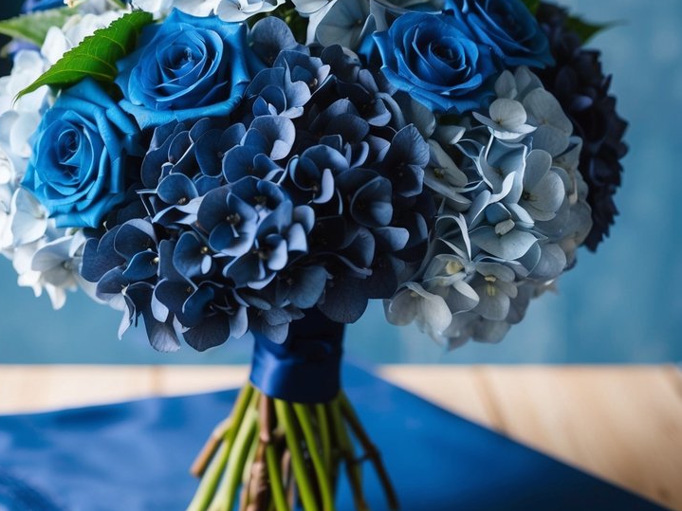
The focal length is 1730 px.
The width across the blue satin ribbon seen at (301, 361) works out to 4.0 cm.
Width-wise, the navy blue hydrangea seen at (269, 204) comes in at 14.5 cm.
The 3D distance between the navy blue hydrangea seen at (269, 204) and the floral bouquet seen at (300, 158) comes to 2.4 cm.
